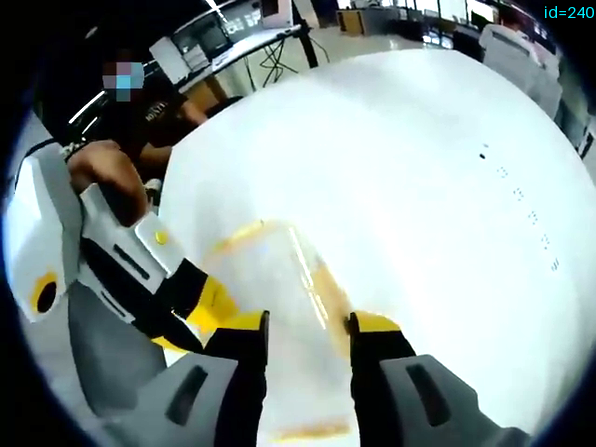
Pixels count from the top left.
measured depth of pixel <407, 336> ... 6 inches
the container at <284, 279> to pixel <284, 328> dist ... 2 inches
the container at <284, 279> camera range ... 8 inches
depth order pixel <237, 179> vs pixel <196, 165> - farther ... pixel <196, 165>
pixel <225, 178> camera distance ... 12 inches
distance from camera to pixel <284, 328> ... 7 inches
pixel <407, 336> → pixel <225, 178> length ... 14 inches
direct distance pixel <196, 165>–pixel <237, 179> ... 6 inches
